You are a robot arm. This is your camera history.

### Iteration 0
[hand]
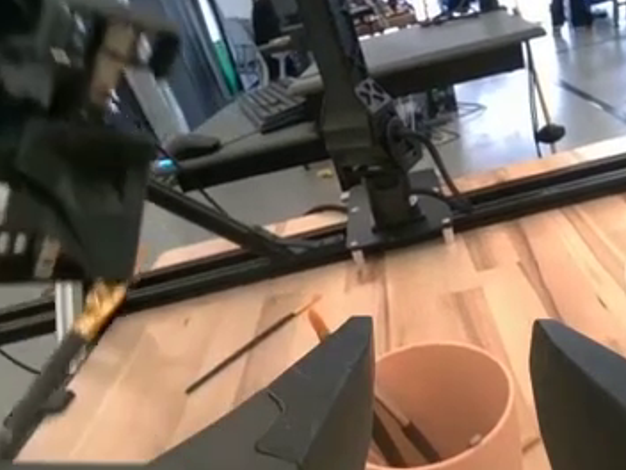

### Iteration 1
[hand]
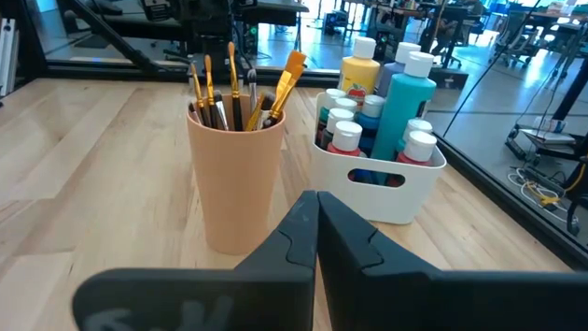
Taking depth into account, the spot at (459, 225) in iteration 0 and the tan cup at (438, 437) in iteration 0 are 414 millimeters apart.
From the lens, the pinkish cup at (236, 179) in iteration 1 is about 231 millimeters away.
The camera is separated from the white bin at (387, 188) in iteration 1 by 310 millimeters.
